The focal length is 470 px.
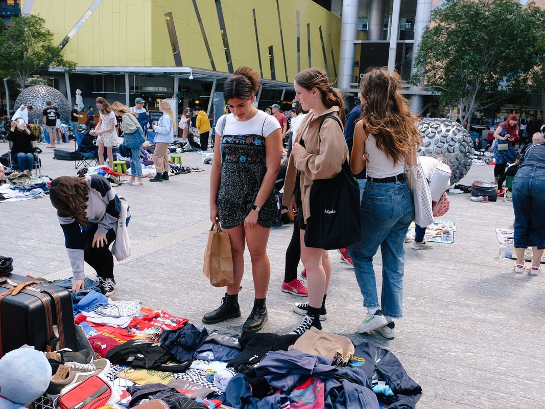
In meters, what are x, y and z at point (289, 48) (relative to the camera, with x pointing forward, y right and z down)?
(37.02, 1.36, -12.17)

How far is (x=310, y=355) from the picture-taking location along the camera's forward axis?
2786mm

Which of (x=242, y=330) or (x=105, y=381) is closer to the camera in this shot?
(x=105, y=381)

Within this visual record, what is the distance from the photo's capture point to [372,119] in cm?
330

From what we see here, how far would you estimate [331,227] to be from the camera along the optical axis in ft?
10.7

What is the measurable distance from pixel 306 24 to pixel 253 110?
126ft

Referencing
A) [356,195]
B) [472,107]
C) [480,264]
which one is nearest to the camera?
[356,195]

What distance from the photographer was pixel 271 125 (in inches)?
137

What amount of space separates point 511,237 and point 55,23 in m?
26.7

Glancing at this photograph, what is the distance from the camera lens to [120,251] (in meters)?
4.33

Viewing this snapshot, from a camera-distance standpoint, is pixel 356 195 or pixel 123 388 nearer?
pixel 123 388

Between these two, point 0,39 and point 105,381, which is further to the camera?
point 0,39

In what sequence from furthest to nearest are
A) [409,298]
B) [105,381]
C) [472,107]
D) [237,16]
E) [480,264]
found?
[237,16] > [472,107] > [480,264] > [409,298] > [105,381]

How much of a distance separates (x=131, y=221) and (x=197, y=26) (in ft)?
69.7

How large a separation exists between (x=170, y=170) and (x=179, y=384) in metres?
9.93

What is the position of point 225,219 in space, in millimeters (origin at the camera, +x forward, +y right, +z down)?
(3644, -360, 111)

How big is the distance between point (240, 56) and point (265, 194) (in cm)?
2839

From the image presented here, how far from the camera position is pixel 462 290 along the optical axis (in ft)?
15.9

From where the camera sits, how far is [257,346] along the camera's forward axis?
3160 mm

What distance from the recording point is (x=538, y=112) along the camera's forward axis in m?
29.3

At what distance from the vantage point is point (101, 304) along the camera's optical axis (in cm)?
394

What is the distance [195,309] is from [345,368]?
170cm

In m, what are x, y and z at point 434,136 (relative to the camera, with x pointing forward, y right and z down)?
(9.51, 3.26, -1.37)
